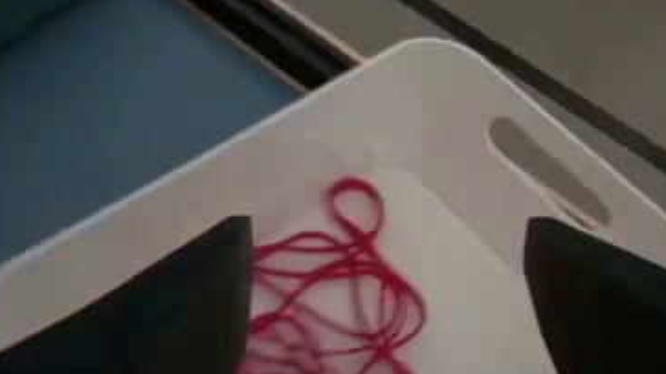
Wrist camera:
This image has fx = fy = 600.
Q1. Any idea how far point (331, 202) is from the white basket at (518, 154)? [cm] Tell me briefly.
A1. approx 8.4 cm

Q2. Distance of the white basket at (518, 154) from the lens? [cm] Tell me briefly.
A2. It's roughly 23.5 cm from the lens.

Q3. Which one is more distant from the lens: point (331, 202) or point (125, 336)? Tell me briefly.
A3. Farther: point (331, 202)

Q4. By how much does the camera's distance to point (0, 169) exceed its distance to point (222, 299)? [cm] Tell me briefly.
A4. Something like 17.6 cm.

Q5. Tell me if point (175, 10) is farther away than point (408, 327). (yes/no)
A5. Yes.

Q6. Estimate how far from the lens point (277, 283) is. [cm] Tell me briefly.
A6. 25.0 cm or so.

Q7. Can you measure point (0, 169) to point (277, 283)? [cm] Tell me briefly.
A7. Just about 13.2 cm.

